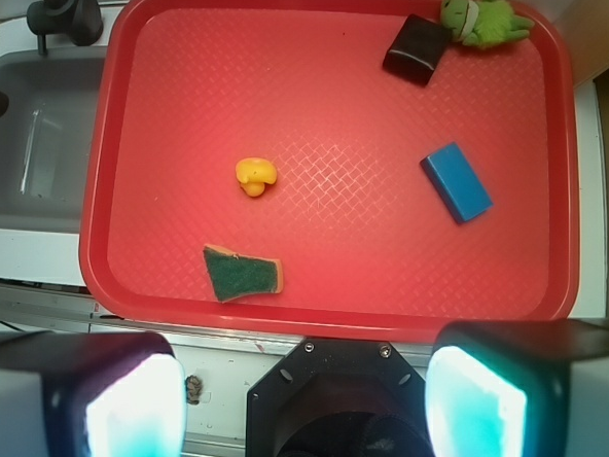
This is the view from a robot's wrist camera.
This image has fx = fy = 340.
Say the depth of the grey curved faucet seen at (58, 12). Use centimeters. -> ~25.6 cm
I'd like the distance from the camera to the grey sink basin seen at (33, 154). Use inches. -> ~11.2 in
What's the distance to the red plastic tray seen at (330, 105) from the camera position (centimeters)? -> ~28.7 cm
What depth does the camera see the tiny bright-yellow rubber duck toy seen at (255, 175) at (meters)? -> ~0.259 m
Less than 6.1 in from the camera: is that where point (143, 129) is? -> No
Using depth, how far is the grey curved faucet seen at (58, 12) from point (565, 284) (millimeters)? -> ~469 mm
